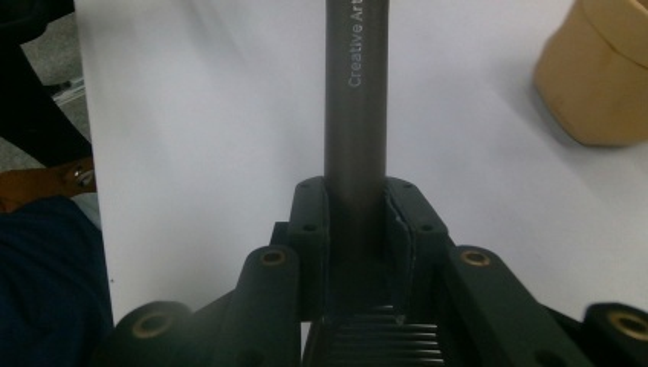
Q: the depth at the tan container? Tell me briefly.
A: I'd estimate 17.0cm.
